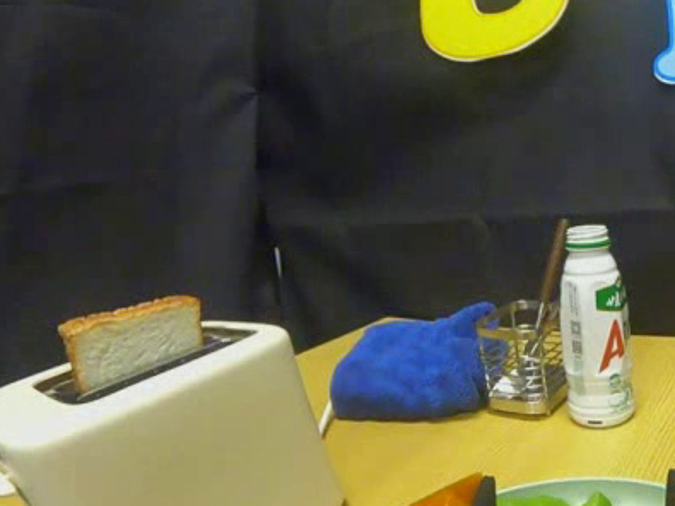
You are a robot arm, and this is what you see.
With point column 653, row 500 as zero, what's the depth of point column 670, row 445? Use a full sentence. -> Along the optical axis, point column 670, row 445 lies beyond point column 653, row 500 by 87 mm.
what depth is point column 125, row 325 at
Use a full sentence. -> Along the camera's viewing axis, point column 125, row 325 is 343 mm out.
Depth of point column 315, row 247 minus depth of point column 475, row 115? Use a full sentence. -> Relative to the camera, point column 315, row 247 is deeper than point column 475, row 115 by 328 mm.
Depth estimate for point column 334, row 146, please. Use a full sentence. -> Point column 334, row 146 is at a depth of 1041 mm.
How far from point column 125, row 325 is point column 653, row 500? Use a full sentence. -> Going straight from point column 653, row 500 to point column 125, row 325 covers 364 mm.
